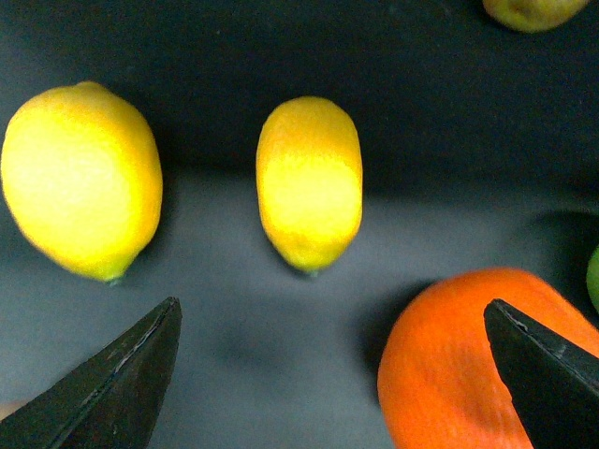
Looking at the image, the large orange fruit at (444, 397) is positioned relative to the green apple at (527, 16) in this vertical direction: down.
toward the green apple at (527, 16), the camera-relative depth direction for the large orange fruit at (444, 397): farther
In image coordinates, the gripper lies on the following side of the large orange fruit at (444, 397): left.
